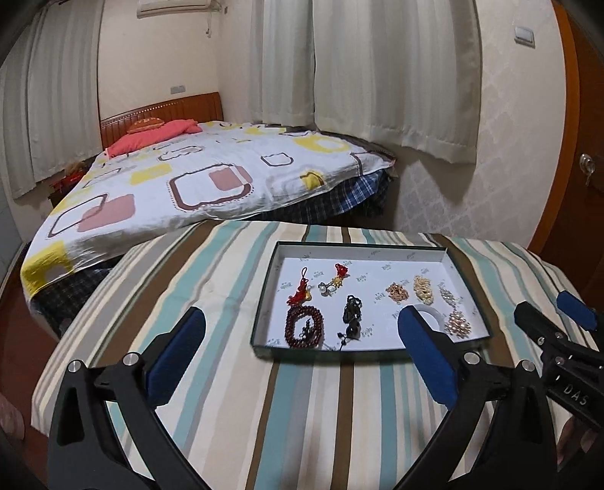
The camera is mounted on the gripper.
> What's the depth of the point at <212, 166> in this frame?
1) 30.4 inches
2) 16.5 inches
1
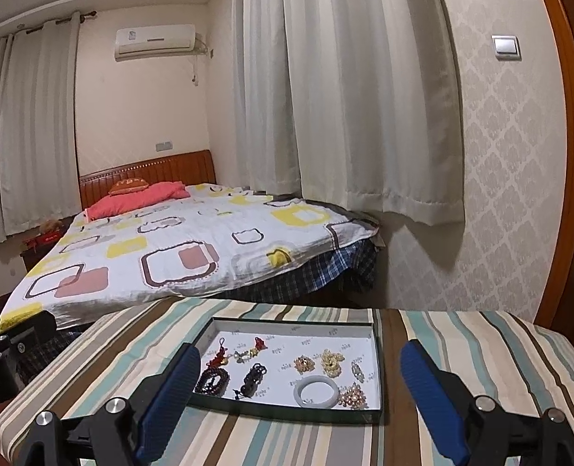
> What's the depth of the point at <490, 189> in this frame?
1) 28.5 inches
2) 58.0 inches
1
